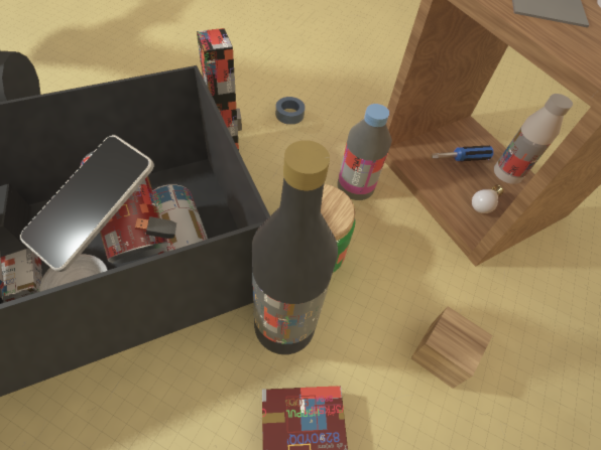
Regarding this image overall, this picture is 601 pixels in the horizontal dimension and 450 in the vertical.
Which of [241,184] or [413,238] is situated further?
[413,238]

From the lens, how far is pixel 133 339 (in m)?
0.473

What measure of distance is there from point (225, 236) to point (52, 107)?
0.935ft

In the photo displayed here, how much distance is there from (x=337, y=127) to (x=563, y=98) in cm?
33.6

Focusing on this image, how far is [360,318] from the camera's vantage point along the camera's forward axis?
0.532 m

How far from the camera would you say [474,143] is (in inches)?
27.90

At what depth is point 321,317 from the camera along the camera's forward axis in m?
0.528

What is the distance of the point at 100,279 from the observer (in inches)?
13.99

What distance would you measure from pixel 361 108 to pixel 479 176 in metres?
0.243

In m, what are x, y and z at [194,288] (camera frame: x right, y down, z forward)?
(-0.112, 0.067, 0.437)

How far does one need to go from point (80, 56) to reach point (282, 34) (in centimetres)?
40.1

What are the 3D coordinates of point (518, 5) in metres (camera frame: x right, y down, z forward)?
(0.227, -0.228, 0.429)

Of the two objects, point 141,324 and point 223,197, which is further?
point 223,197

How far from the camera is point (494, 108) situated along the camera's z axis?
794mm

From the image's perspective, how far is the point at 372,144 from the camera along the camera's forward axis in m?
0.549

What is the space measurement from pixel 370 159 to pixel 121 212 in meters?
0.320

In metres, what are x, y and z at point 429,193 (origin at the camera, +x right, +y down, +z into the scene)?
(0.197, -0.048, 0.637)

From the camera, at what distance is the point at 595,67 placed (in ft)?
1.242

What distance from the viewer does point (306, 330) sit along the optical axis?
44.7cm

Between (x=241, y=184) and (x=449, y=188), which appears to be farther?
(x=449, y=188)

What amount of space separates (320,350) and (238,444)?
13.5 cm
